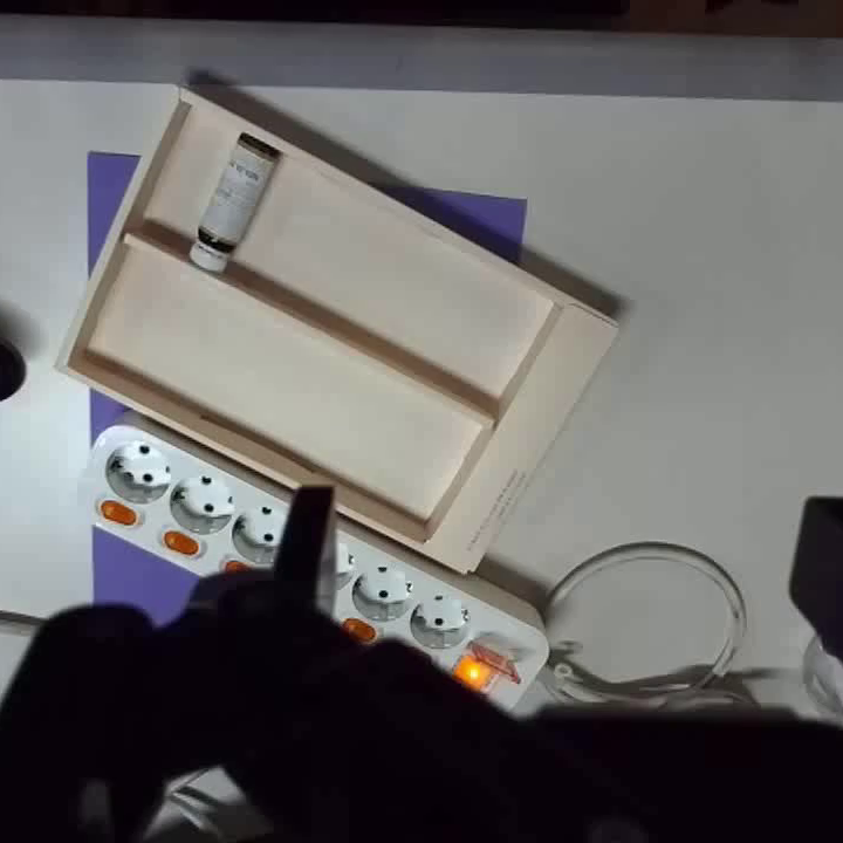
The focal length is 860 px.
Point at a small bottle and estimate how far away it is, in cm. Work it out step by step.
Position in the image: (232, 203)
Edge pixels: (202, 268), (263, 143)
Apparent size = √((263 − 202)² + (268 − 143)²) = 139 px
Real size ≈ 7.9 cm
Distance = focal length × real size ÷ apparent size = 860 × 7.9 ÷ 139 = 48.9 cm
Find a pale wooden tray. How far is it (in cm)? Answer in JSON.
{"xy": [528, 432], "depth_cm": 52.5}
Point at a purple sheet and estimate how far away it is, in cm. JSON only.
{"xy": [149, 580], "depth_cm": 58.3}
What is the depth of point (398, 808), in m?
0.09
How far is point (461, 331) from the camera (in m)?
0.52
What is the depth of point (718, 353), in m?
0.53
